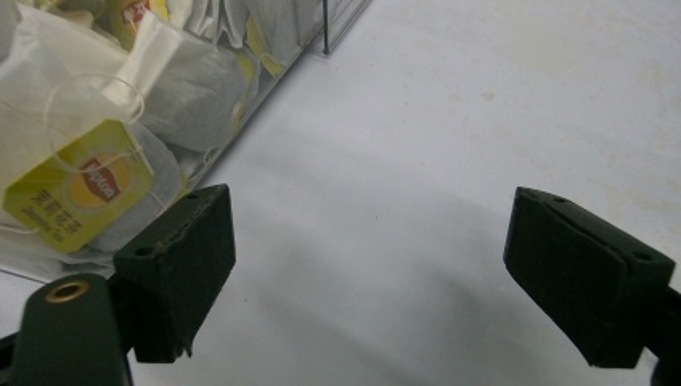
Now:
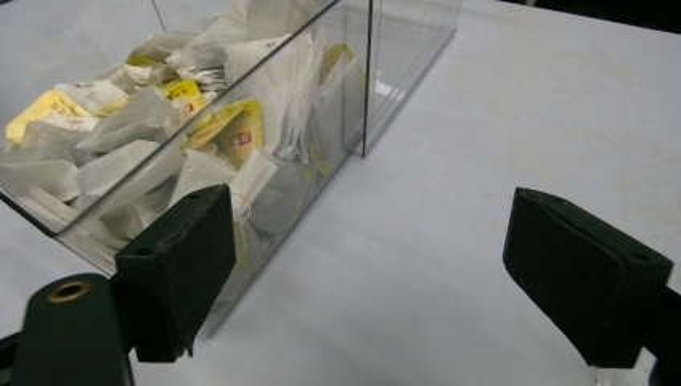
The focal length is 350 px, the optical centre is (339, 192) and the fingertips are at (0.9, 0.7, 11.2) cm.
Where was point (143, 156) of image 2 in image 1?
out of view
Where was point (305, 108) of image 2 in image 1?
out of view
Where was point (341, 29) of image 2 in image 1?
out of view
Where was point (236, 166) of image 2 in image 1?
[128, 48]
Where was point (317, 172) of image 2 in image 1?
[260, 69]
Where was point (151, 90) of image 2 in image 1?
out of view
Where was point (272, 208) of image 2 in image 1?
[190, 111]
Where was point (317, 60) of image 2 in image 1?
out of view
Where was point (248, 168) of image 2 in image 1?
[138, 42]
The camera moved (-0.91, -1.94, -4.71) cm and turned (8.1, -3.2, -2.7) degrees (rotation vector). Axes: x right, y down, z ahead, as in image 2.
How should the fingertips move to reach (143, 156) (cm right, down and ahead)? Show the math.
Same point in image 1: out of view, so can't triangulate
Depth by eye ≈ 13.2 cm
Right of the camera = (x - centre x) × depth / focal length = (143 - 339) × 13.2 / 350 = -7.4 cm
Down from the camera = (y - centre y) × depth / focal length = (156 - 192) × 13.2 / 350 = -1.4 cm
From the fingertips = (right, down, depth) - fingertips = (-7.4, -1.4, 13.2) - (0.9, 0.7, 11.2) = (-8.3, -2.1, 2.0) cm
Between the fingers? no
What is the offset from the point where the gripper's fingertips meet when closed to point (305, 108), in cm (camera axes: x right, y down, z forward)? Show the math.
Same point in image 1: out of view, so can't triangulate
Depth by eye ≈ 16.2 cm
Right of the camera = (x - centre x) × depth / focal length = (305 - 339) × 16.2 / 350 = -1.6 cm
Down from the camera = (y - centre y) × depth / focal length = (108 - 192) × 16.2 / 350 = -3.9 cm
From the fingertips = (right, down, depth) - fingertips = (-1.6, -3.9, 16.2) - (0.9, 0.7, 11.2) = (-2.5, -4.6, 5.0) cm
Between the fingers? no
